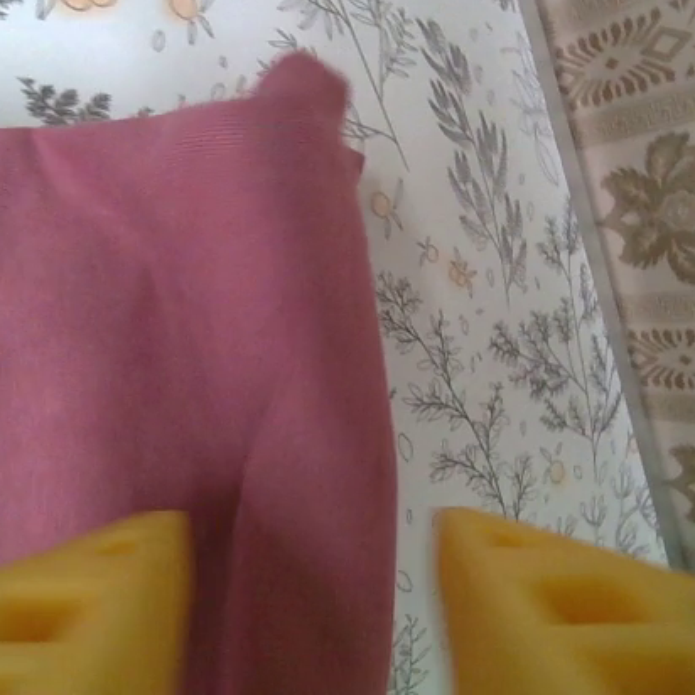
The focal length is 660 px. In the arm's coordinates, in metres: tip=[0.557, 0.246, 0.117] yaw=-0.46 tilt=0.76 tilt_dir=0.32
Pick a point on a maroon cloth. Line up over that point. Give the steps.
Maroon cloth: pixel (32, 336)
Going straight down, the gripper lands at: (158, 473)
Error right in the picture: about -0.024 m
Error up in the picture: about 0.030 m
Picture right, in the arm's axes = (cos(yaw), sin(yaw)) = (cos(-0.46), sin(-0.46)) = (0.896, -0.444)
Picture up, in the arm's axes = (-sin(yaw), cos(yaw)) = (0.444, 0.896)
Move = error right * picture right + error up * picture up = -0.024 * (0.896, -0.444) + 0.030 * (0.444, 0.896) = (-0.008, 0.038) m
Goal = tip + move = (0.557, 0.246) + (-0.008, 0.038) = (0.549, 0.284) m
Distance to move = sqrt((-0.008)^2 + 0.038^2) = 0.039 m
Lined up to begin with (within 0.02 m)? 0.039 >= 0.02, so no
